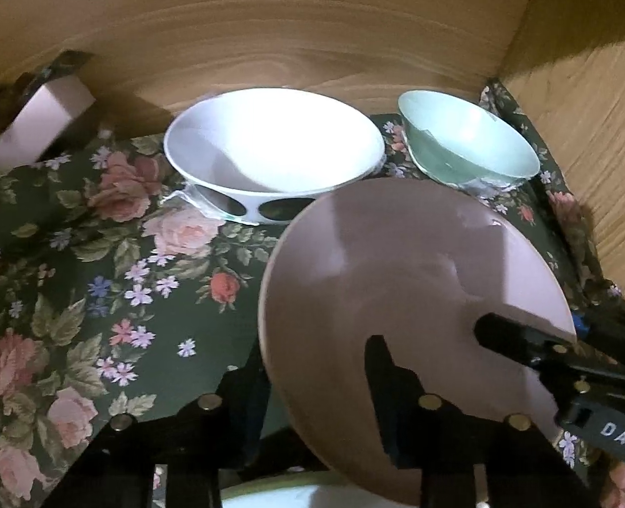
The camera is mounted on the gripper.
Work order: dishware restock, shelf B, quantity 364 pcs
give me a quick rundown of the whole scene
Several dishes sit on a dark green floral cloth with wood-grain panels behind and to the right. There's a white bowl, a pale green bowl, a large pinkish dish in front, and part of another light dish at the bottom edge. Black gripper fingers reach in from the bottom and right, and a pale boxy object is at the left edge.
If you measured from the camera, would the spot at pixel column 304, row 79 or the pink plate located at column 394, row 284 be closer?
The pink plate located at column 394, row 284
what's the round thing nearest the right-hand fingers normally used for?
It's a piece of dishware, normally used for serving or holding food.
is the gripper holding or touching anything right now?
The black fingers are right at the pinkish plate or shallow bowl and seem to be gripping it, though the exact contact is hard to see.
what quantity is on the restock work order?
The work order lists 364 pcs.
